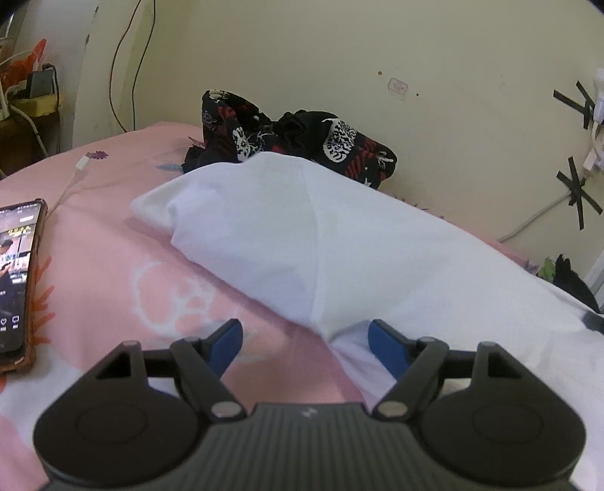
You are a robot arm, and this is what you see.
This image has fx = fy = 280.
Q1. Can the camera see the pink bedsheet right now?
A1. Yes

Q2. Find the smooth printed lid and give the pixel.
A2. I don't see the smooth printed lid anywhere in the frame.

